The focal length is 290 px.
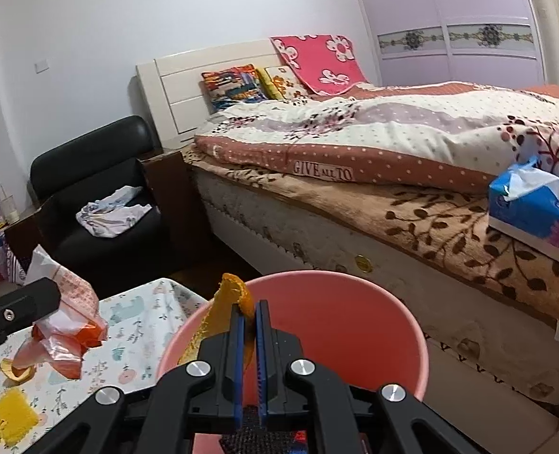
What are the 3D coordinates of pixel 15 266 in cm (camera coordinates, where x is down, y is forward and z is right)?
(16.7, 89.3, -114.8)

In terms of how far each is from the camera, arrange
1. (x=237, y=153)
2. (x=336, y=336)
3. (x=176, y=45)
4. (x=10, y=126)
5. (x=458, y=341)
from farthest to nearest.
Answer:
(x=176, y=45) > (x=10, y=126) > (x=237, y=153) > (x=458, y=341) > (x=336, y=336)

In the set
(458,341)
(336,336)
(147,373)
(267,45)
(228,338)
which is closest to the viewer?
(228,338)

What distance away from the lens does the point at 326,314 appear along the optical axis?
0.307 m

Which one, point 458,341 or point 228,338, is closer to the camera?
point 228,338

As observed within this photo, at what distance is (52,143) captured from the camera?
1396 mm

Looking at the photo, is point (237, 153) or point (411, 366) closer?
point (411, 366)

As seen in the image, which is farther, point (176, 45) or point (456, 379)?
point (176, 45)

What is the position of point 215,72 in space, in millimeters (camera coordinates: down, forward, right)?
(-997, 1670, -389)

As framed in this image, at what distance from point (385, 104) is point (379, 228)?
1.086 feet

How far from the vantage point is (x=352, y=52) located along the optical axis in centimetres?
226.7

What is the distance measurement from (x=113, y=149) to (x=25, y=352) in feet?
5.567

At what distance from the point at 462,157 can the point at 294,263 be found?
0.518 metres

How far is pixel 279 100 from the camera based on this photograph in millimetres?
1824

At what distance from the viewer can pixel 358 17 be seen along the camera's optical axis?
93.12 inches

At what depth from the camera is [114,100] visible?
1.558 m

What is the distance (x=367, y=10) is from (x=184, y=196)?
9.169 feet

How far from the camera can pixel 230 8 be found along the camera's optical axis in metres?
1.743

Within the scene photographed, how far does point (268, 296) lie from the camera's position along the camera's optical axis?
12.35 inches

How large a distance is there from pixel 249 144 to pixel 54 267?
0.838 metres

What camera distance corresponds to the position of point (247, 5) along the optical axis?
1.798 metres

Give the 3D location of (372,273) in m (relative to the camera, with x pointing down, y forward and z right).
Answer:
(0.084, 0.522, 0.174)

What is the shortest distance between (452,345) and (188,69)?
1936 millimetres
